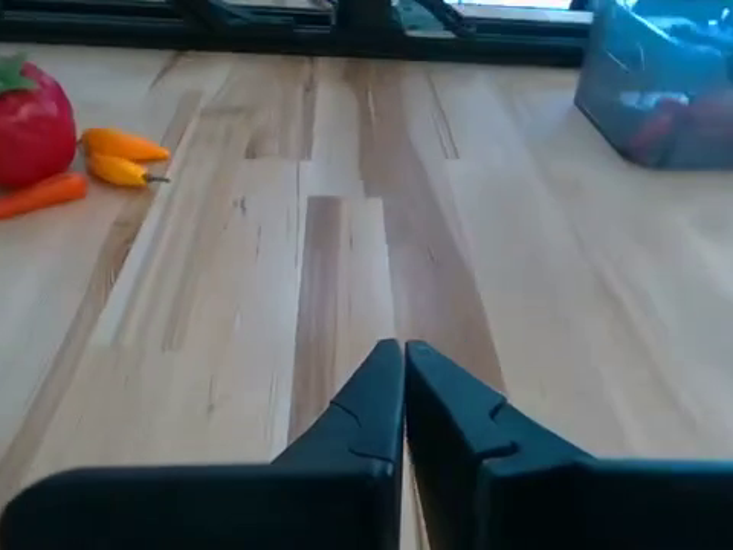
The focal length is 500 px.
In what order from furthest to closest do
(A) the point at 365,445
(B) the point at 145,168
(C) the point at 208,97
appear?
(C) the point at 208,97 → (B) the point at 145,168 → (A) the point at 365,445

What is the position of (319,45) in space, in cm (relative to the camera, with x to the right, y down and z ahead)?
(-4.2, -20.9, 45.0)

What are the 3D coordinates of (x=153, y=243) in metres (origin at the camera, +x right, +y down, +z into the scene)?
(-0.110, -0.016, 0.255)

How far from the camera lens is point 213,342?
0.21 m

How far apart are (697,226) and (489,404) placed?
28.9 centimetres

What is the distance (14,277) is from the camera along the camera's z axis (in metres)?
0.23

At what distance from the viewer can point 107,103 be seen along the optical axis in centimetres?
36.4

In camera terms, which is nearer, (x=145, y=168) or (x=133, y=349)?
(x=133, y=349)

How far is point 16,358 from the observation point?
199mm

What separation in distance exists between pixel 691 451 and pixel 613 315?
7.0 centimetres

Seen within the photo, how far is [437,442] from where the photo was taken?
0.250ft

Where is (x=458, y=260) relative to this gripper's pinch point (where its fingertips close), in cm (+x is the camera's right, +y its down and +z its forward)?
(3.9, -2.7, 15.2)

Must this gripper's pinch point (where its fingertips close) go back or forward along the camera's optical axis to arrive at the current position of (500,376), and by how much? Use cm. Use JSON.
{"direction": "forward", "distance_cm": 10.0}

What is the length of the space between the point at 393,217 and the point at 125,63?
298 mm

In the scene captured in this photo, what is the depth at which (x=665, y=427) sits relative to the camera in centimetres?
19.6

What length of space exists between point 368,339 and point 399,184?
4.95 inches

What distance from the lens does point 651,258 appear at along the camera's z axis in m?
0.27

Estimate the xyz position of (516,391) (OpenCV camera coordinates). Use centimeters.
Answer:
(6.2, 4.8, 20.4)

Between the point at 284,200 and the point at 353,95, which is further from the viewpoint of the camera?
the point at 353,95

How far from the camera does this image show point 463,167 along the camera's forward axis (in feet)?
1.08

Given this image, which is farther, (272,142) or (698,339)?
(272,142)

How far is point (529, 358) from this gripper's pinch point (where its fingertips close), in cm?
12.6

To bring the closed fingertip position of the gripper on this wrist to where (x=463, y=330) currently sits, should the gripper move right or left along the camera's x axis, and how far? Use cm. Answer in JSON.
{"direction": "right", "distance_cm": 3.4}

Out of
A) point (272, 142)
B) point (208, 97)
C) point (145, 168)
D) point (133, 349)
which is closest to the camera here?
point (133, 349)

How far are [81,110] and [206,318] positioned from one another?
23.3 centimetres

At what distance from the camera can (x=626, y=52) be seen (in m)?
0.34

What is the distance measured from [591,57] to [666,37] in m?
0.09
